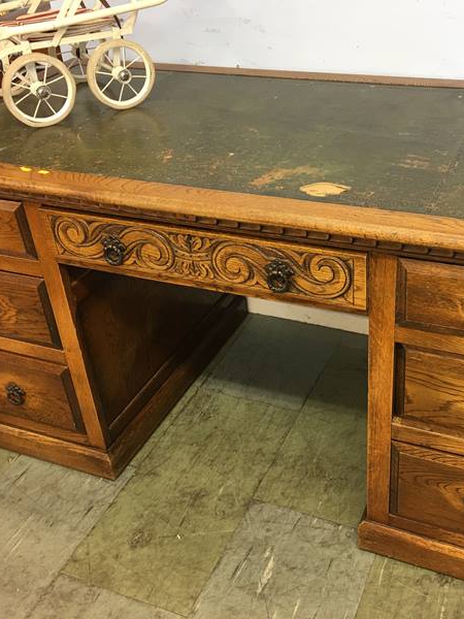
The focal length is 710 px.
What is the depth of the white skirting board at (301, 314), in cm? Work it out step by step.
Opposite edges: (247, 304), (368, 326)
Actual size ≈ 37.7 cm
Size in the image = √((368 − 247)² + (326 − 304)²) = 123 px
Distance = focal length × actual size / size in the image = 710 × 37.7 / 123 = 217.6 cm
